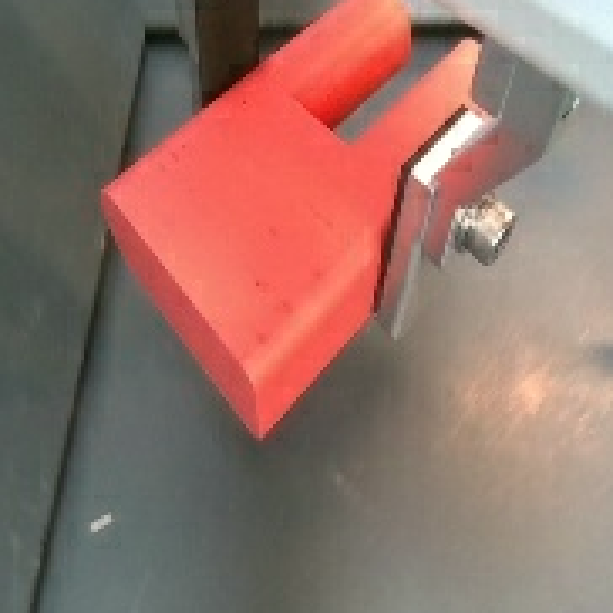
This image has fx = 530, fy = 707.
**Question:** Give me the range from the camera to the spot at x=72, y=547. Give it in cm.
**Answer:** 15.7 cm

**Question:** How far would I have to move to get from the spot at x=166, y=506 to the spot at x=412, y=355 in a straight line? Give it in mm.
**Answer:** 93 mm

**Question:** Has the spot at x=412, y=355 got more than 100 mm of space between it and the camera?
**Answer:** yes

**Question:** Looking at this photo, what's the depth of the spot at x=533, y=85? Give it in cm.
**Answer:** 9.8 cm

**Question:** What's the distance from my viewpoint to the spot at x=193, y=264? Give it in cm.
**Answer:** 12.7 cm

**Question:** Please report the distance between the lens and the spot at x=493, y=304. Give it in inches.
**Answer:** 8.0 in

